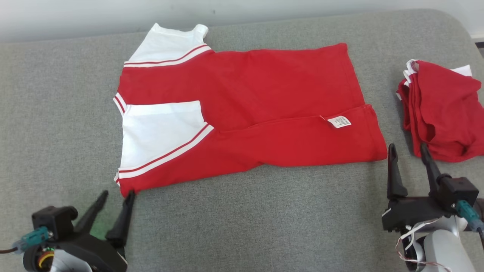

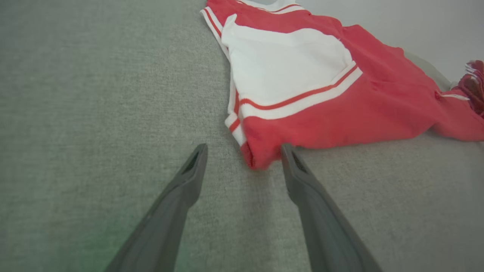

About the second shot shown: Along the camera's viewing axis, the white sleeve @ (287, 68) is 6.7 inches out.
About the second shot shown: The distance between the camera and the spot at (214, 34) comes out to 6.9 inches.
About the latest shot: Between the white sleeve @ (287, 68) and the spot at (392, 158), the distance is 5.1 inches.
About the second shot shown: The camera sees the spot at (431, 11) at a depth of 20.0 inches.
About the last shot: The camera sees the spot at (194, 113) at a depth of 4.8 inches.
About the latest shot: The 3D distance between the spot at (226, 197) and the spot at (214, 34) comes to 6.1 inches.
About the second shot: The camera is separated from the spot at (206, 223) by 3.7 inches.
